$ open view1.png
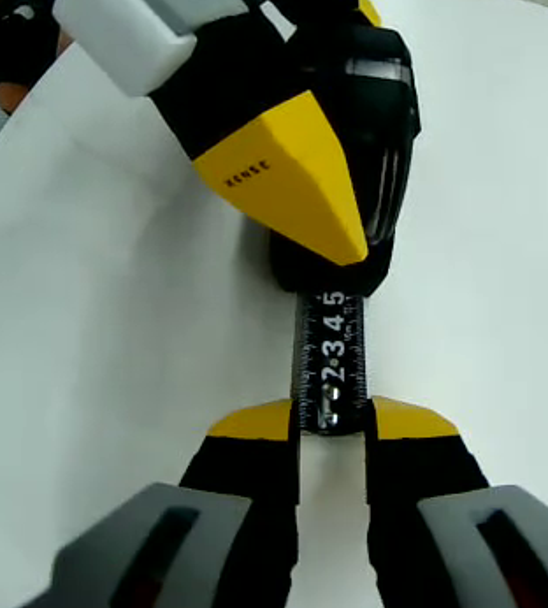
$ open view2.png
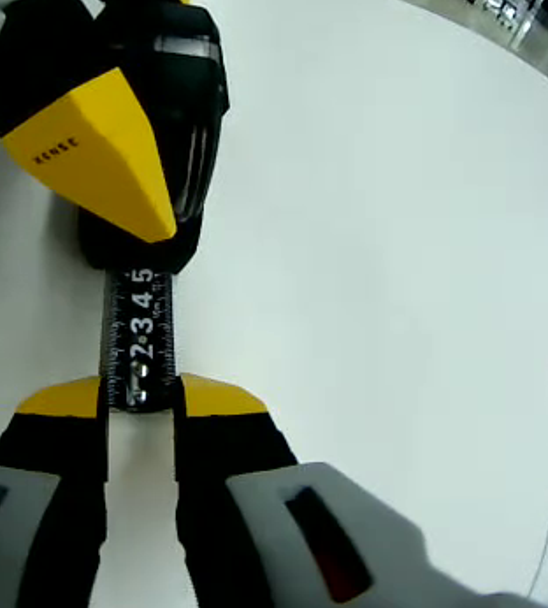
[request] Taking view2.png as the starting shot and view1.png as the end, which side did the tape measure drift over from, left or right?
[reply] Left.
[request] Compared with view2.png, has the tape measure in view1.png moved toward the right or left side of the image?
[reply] Right.
